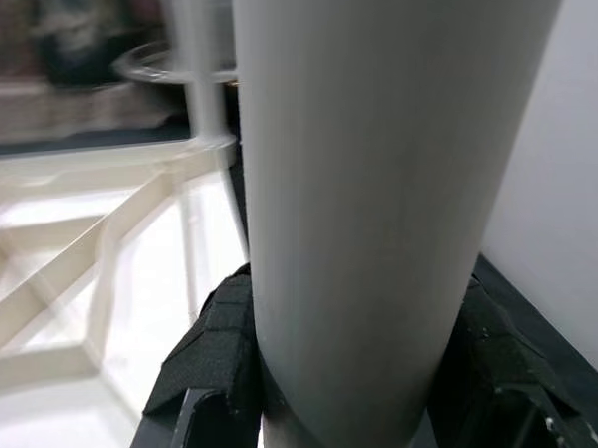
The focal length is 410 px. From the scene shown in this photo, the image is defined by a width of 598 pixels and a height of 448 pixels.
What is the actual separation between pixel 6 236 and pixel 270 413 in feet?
1.398

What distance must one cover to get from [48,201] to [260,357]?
48.2 cm

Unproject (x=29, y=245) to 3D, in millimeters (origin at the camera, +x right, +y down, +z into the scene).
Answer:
(-262, 21, 390)

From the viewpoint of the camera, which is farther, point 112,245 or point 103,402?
point 112,245

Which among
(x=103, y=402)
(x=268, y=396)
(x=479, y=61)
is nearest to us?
(x=479, y=61)

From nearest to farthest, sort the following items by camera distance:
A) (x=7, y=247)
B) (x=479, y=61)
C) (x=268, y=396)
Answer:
1. (x=479, y=61)
2. (x=268, y=396)
3. (x=7, y=247)

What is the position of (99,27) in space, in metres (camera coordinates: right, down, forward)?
(-0.434, -0.428, 0.875)

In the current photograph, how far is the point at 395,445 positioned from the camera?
0.237 ft

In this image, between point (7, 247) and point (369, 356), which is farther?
point (7, 247)

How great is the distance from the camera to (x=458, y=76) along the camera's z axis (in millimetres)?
47

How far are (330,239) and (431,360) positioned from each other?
27mm

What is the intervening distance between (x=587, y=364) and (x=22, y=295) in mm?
446

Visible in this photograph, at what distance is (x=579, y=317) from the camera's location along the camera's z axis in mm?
329

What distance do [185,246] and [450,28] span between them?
37.9 cm

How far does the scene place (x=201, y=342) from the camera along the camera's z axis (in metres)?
0.066

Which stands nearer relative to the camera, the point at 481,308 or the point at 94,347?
the point at 481,308

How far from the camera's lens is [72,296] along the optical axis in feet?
1.086

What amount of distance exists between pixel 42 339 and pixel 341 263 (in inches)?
12.63

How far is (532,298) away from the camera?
1.221ft

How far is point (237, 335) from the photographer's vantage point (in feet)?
0.213

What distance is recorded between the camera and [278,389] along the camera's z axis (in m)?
0.067

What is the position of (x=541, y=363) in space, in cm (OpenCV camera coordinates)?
(3.7, 2.2, 6.2)

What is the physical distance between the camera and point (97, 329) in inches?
11.93
